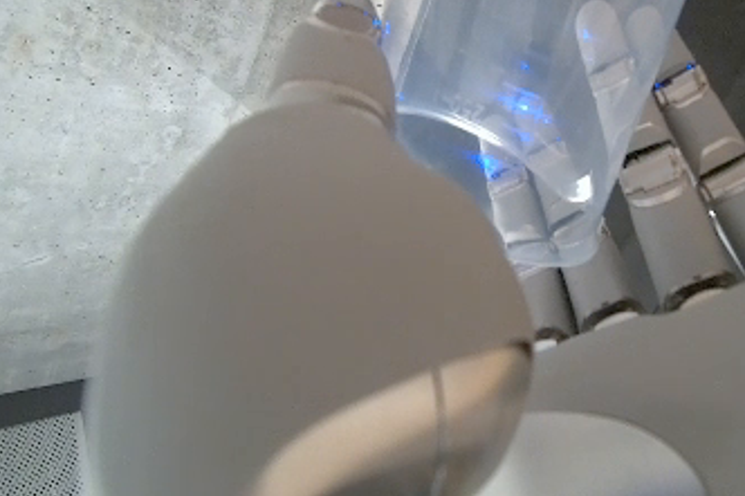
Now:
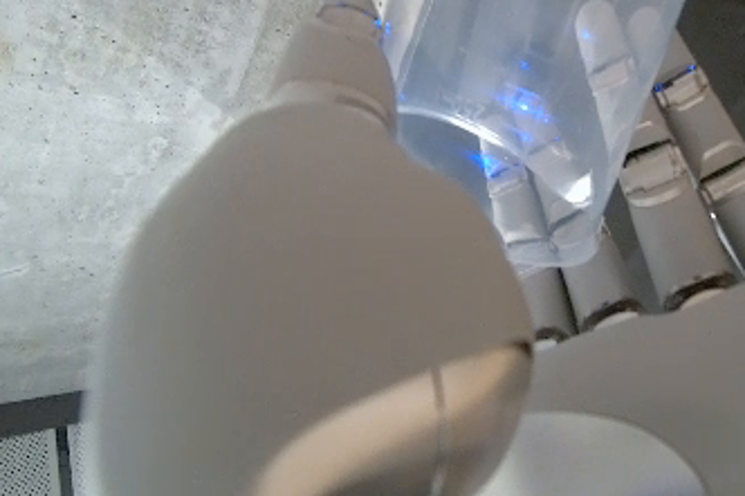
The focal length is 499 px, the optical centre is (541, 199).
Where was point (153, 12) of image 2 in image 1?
[165, 2]
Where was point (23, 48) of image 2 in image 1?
[41, 40]
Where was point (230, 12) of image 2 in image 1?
[239, 0]
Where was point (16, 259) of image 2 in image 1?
[39, 248]
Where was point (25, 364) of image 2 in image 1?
[50, 350]
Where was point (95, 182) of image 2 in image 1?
[112, 172]
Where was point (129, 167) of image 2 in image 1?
[144, 155]
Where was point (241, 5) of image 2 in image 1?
out of view
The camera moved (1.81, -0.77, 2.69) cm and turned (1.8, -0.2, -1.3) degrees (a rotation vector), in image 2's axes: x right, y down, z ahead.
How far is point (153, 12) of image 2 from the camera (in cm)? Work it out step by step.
Same point in image 1: (165, 2)
Lens distortion: small, but non-square pixels can throw off triangulation
Estimated depth ≈ 82.4 cm
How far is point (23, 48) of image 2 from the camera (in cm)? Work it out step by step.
Same point in image 1: (41, 40)
Lens distortion: small, but non-square pixels can throw off triangulation
Estimated depth ≈ 75.1 cm
